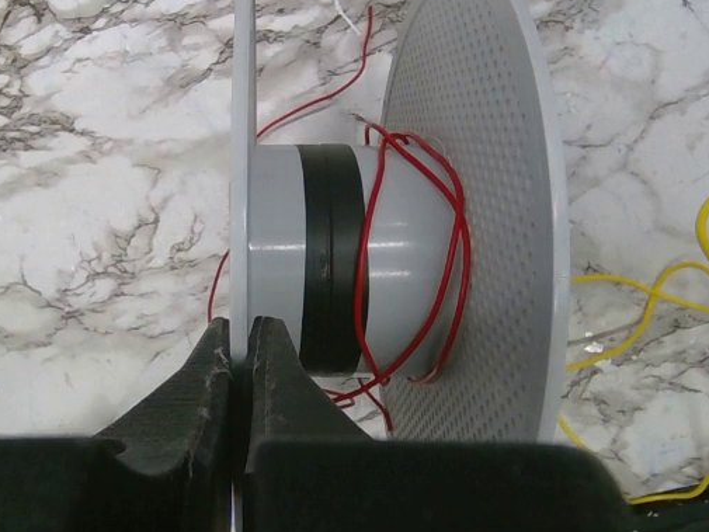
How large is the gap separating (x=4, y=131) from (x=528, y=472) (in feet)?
1.31

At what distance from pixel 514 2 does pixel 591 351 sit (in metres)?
0.25

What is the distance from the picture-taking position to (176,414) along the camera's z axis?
84 mm

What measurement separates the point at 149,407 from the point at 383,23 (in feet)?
1.00

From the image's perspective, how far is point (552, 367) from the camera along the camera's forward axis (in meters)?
0.13

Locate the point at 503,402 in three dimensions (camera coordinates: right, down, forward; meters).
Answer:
(0.033, 0.031, 0.143)

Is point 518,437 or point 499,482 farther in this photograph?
point 518,437

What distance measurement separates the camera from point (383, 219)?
17.0cm

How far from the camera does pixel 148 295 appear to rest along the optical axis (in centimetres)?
35.3

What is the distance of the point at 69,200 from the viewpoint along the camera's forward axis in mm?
352

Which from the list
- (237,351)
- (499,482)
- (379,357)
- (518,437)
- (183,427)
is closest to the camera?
(499,482)

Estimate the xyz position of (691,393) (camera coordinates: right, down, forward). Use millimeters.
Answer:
(178, 68, 347)

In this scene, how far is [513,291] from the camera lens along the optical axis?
0.459 feet

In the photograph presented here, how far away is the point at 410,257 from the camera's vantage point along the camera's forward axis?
0.17 m

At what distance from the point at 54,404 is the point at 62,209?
0.12 metres

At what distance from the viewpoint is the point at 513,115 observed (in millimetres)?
142

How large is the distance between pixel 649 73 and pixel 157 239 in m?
0.29

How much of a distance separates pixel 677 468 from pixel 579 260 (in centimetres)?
12.2

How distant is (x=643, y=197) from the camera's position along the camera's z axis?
34.4cm

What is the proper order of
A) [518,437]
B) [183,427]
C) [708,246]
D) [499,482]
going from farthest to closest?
1. [708,246]
2. [518,437]
3. [183,427]
4. [499,482]

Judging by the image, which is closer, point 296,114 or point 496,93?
point 496,93

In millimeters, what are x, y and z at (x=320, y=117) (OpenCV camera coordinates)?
(-20, -85, 347)

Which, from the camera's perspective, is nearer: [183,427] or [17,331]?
[183,427]
